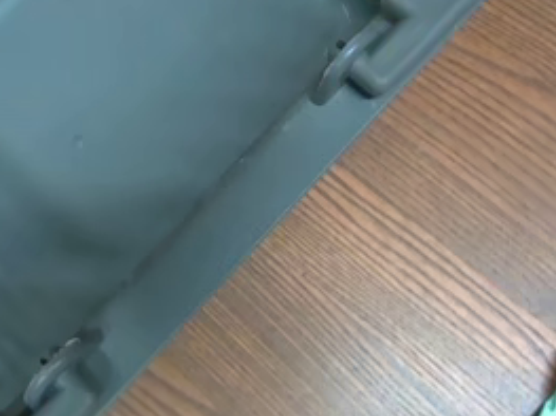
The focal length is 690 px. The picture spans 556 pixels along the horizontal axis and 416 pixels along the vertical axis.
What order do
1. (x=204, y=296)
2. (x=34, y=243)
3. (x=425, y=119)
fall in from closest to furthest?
1. (x=204, y=296)
2. (x=34, y=243)
3. (x=425, y=119)

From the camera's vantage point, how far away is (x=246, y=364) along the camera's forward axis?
0.41 m

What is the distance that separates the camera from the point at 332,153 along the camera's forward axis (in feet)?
0.52

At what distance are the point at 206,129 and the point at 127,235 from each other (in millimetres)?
81

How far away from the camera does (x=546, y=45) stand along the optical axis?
0.46m

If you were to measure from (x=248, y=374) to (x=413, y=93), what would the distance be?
0.667ft

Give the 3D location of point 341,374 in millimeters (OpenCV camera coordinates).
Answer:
(36, 98, 414)

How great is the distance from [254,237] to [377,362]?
0.933ft

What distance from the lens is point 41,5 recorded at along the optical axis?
433 millimetres

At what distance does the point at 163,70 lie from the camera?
0.43 m

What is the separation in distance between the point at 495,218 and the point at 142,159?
21.7 cm

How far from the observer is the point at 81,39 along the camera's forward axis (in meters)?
0.43

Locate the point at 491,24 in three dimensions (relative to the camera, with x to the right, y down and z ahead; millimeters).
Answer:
(135, -118, 458)

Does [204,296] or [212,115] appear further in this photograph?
[212,115]

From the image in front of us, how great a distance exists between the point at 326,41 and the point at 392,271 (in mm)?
147

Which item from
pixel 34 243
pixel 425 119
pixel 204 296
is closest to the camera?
pixel 204 296

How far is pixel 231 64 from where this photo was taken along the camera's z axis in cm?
43.0

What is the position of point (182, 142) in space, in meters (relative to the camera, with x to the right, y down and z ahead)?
(-0.060, -0.041, 0.421)

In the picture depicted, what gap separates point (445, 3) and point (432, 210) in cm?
28.8

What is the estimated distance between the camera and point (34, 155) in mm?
416

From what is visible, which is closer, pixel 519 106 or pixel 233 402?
pixel 233 402

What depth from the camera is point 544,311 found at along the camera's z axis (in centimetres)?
42.2
